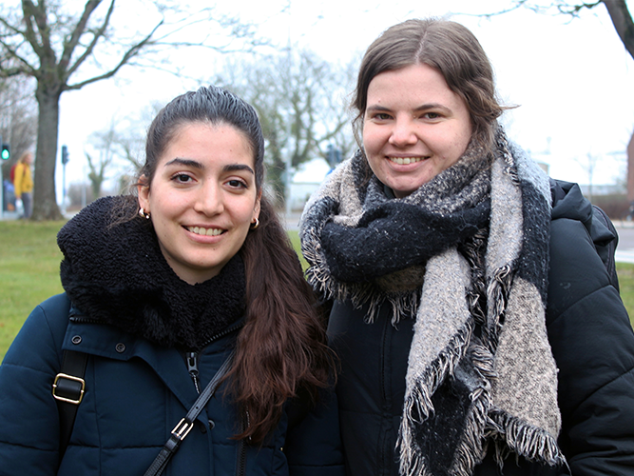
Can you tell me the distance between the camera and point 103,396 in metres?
1.75

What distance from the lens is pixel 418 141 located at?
194 centimetres

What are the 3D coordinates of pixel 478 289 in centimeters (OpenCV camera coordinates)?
(48, 16, 184)

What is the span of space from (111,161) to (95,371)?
50.6 meters

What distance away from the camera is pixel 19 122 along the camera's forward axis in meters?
33.9

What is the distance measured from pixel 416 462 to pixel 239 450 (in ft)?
1.75

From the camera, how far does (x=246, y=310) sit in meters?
2.05

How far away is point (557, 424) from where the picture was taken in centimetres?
167

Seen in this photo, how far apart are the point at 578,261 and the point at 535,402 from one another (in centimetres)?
41

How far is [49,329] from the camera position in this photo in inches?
68.9

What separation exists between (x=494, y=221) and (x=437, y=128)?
0.35m

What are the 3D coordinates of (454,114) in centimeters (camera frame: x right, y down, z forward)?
(44, -39, 195)

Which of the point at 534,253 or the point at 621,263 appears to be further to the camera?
the point at 621,263

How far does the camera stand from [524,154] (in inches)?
79.0

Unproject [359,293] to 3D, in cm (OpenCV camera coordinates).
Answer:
(14, 19, 206)

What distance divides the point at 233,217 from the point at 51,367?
69cm

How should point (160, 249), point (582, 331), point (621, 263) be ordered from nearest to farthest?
point (582, 331), point (160, 249), point (621, 263)

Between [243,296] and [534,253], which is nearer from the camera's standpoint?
[534,253]

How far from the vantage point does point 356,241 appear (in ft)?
6.34

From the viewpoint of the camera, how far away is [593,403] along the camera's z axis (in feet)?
5.38

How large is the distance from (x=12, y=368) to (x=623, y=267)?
1200 centimetres

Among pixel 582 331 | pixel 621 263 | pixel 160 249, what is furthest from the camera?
pixel 621 263

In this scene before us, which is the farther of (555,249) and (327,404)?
(327,404)
